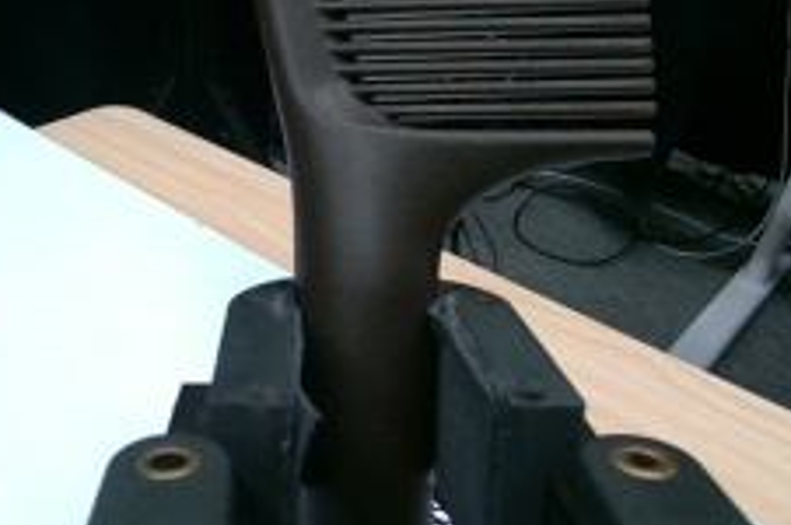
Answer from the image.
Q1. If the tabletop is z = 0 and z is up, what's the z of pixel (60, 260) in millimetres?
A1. 0 millimetres

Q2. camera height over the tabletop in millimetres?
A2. 222 millimetres

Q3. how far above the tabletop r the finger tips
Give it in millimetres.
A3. 149 millimetres

